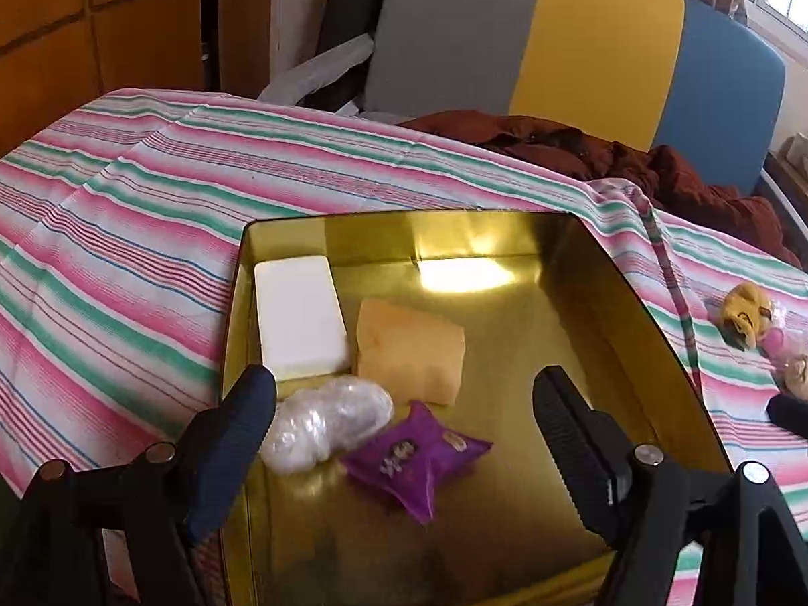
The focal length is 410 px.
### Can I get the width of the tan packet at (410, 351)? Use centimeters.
6.6 centimeters

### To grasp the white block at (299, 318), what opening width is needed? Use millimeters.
57 millimeters

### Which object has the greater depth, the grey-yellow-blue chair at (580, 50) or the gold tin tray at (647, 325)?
The grey-yellow-blue chair

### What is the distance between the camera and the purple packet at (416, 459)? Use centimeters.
18.7 centimeters

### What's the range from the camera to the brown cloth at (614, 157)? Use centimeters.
84.3 centimeters

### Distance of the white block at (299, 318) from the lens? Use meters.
0.266 meters

